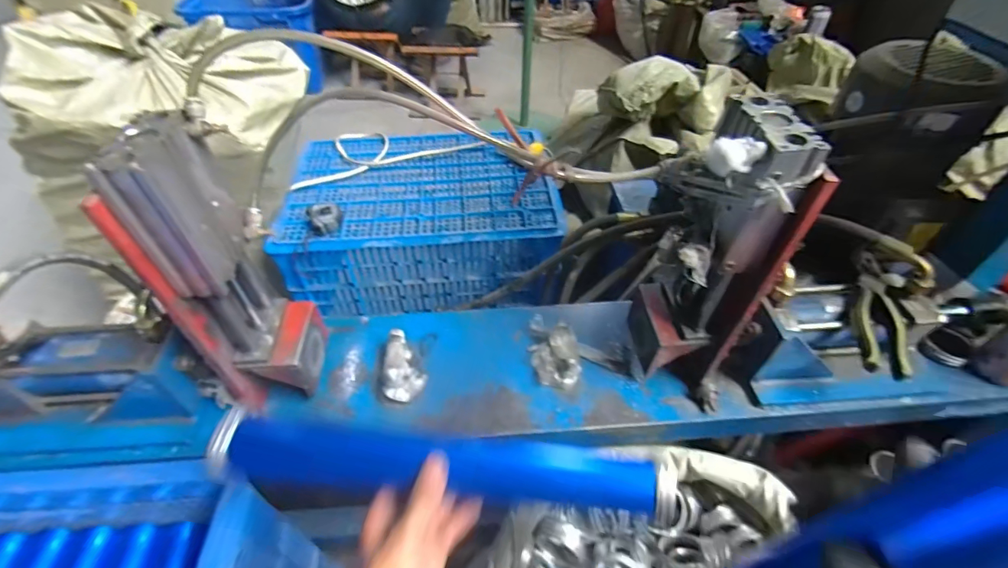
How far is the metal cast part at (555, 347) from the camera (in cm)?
60.4
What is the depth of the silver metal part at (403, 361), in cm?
57.9
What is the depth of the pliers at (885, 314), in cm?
55.2
